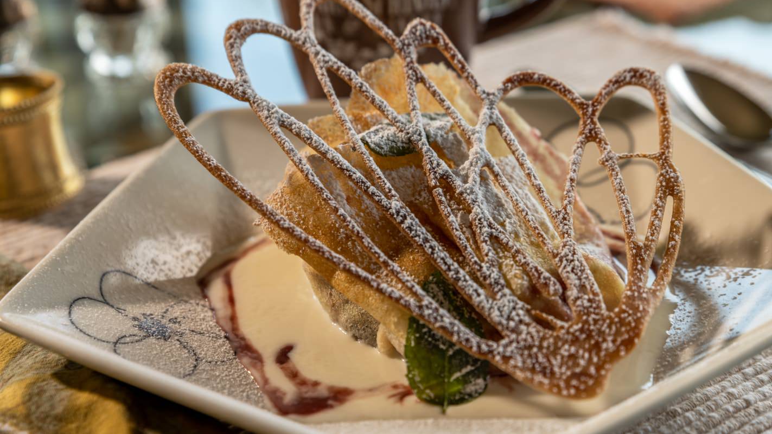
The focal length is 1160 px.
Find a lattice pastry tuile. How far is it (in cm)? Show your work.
Position in the image: (480, 276)
Endpoints: (176, 63), (649, 315)
Apparent size = √((649 - 176)² + (315 - 63)²) = 536 px
Actual size ≈ 12.3 cm
Depth = focal length × actual size / apparent size = 1160 × 12.3 / 536 = 26.6 cm
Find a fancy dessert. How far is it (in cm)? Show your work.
Position in the image: (433, 242)
Endpoints: (160, 107), (663, 320)
Apparent size = √((663 - 160)² + (320 - 107)²) = 546 px
Actual size ≈ 12.8 cm
Depth = focal length × actual size / apparent size = 1160 × 12.8 / 546 = 27.2 cm
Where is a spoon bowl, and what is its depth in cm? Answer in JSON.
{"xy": [724, 109], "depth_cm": 40.9}
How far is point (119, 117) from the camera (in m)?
0.46
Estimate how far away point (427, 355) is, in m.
0.25
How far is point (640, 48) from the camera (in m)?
0.52
